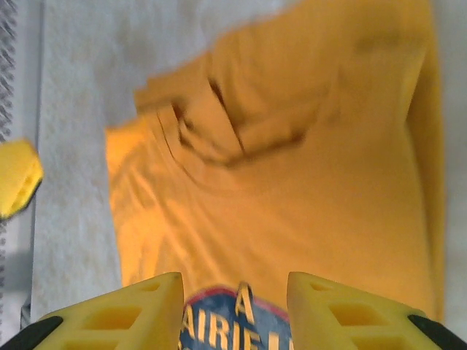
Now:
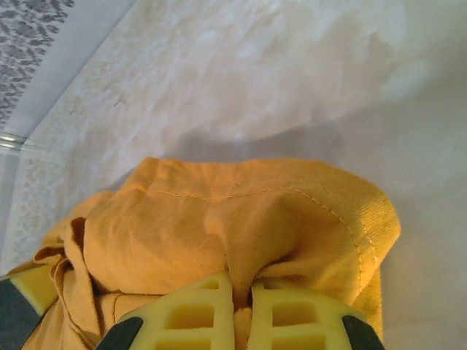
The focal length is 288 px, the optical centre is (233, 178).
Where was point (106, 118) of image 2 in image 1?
out of view
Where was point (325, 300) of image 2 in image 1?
on the gripper
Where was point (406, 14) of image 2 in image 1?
out of view
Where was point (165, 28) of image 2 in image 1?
out of view
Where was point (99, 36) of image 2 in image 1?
out of view
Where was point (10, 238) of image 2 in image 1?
[50, 81]
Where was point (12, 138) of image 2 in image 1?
out of view
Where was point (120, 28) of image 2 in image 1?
out of view
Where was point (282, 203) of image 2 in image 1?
moved
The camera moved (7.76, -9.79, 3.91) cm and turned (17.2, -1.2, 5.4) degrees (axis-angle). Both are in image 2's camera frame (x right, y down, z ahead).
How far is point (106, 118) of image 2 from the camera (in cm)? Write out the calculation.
Same point in image 1: out of view, so can't triangulate
Depth by eye ≈ 30.3 cm
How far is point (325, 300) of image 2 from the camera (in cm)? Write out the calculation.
Same point in image 1: it moves with the camera, so can't triangulate
Depth by eye ≈ 7.0 cm
